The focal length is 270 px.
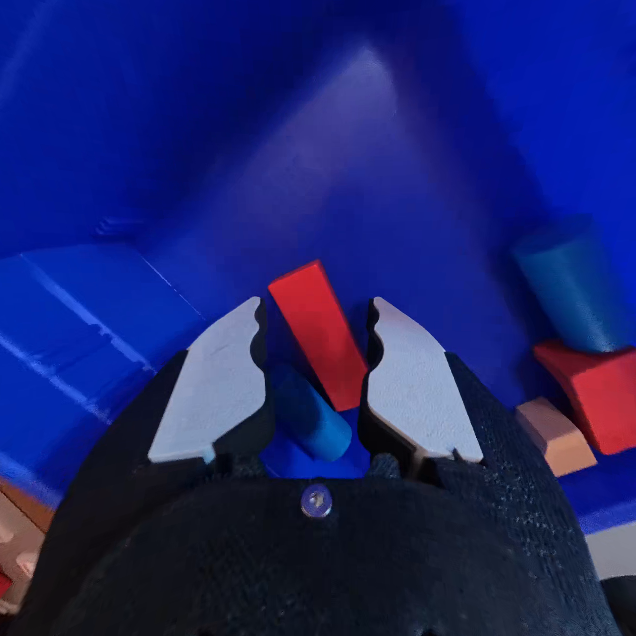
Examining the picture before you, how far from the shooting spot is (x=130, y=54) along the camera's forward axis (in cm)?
7.5

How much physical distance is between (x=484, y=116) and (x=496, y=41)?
0.024 m

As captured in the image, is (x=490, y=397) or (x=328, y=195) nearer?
(x=490, y=397)

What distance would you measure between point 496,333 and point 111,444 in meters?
0.181

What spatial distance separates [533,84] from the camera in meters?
0.110

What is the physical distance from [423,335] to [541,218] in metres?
0.096

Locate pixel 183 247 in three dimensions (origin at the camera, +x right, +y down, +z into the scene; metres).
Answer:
(-0.077, -0.040, 0.152)

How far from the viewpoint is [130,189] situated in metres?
0.120

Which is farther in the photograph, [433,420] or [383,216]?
[383,216]

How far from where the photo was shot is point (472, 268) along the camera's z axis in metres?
0.144

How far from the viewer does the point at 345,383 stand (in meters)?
0.159

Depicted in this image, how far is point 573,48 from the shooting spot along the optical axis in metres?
0.105

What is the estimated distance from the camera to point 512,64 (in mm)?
109

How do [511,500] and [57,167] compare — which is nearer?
[511,500]

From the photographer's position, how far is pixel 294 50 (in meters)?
0.116

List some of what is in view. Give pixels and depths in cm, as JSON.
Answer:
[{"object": "blue bin", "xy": [309, 137], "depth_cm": 12.8}, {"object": "red arch block", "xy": [599, 389], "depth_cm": 13.0}]

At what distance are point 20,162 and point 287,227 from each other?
9.7 centimetres

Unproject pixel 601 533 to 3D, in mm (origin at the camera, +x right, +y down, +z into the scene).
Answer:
(232, 177, 218)
